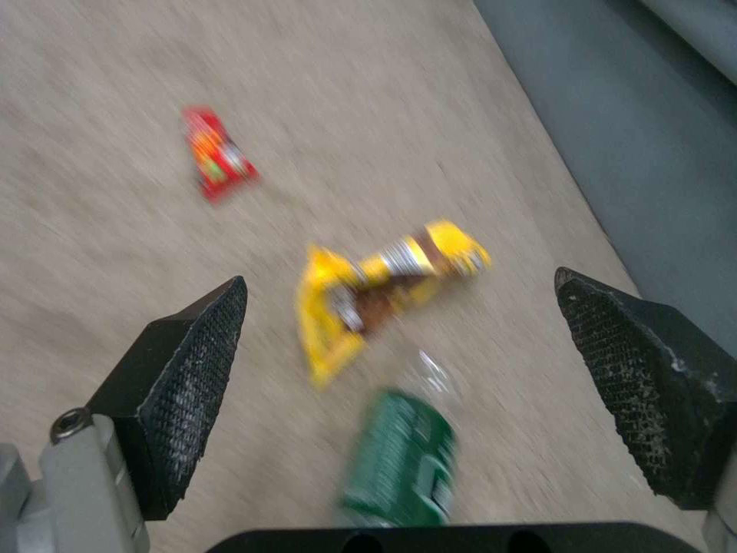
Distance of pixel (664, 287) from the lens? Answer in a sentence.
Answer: I'd estimate 47.9cm.
